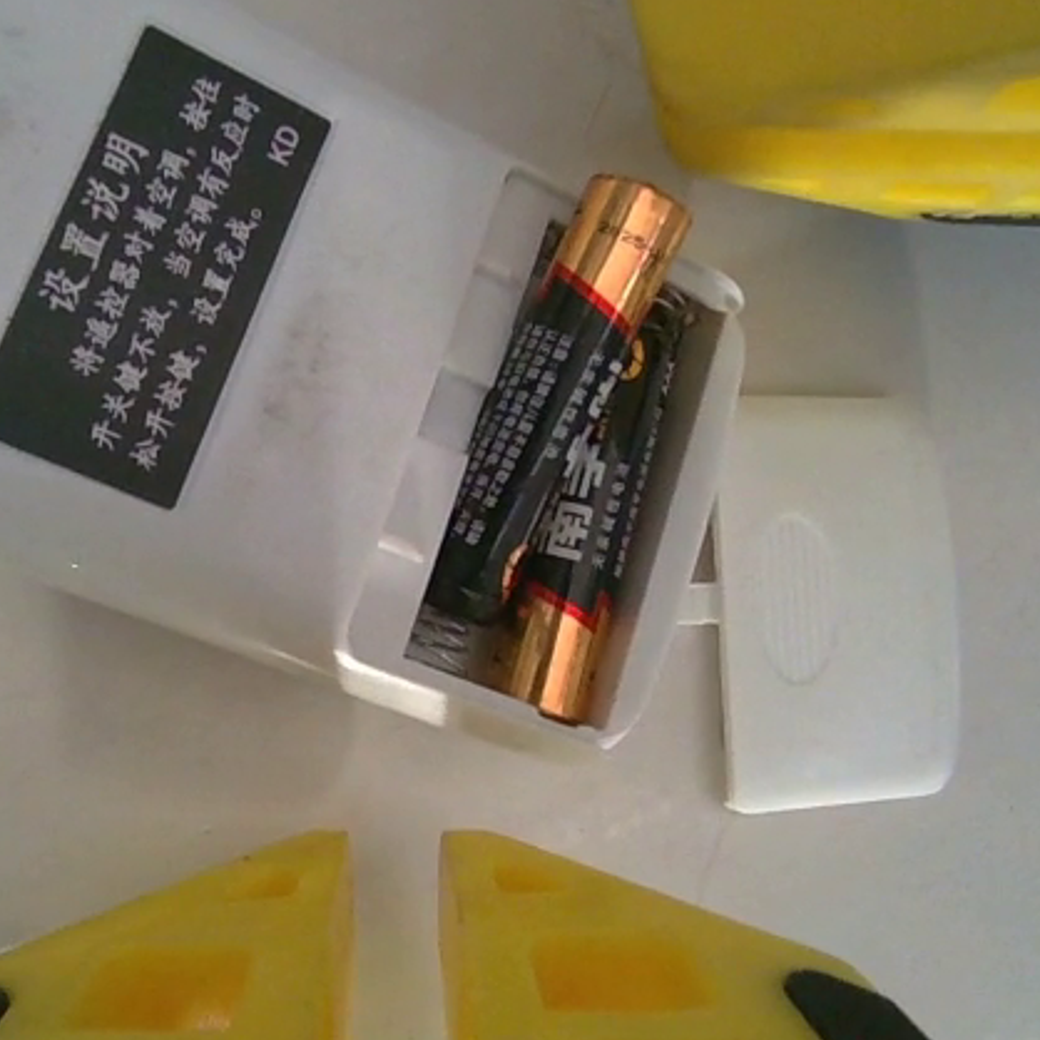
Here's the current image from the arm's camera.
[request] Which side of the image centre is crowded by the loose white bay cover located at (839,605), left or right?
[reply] right
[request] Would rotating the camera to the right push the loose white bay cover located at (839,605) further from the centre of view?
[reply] no
